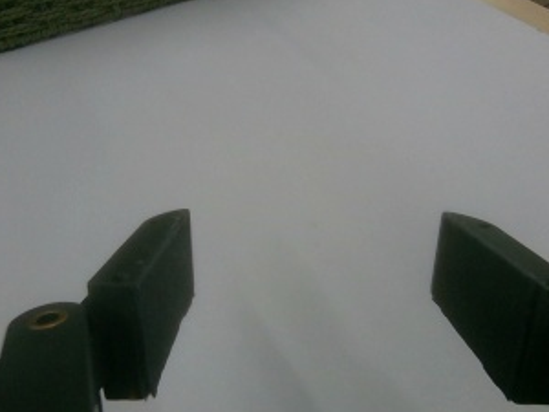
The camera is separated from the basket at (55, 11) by 31.2 cm.
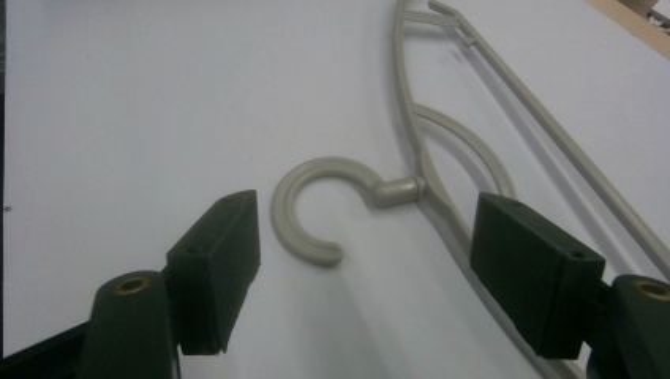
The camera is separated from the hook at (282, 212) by 18.3 cm.
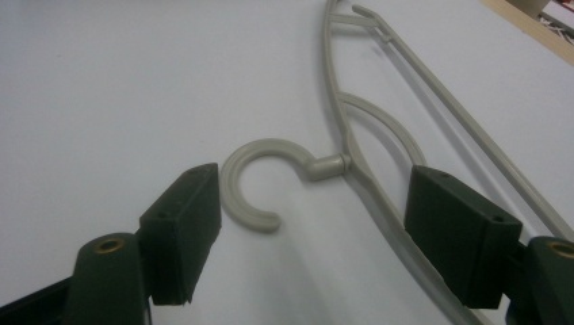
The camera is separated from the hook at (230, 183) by 18.4 cm.
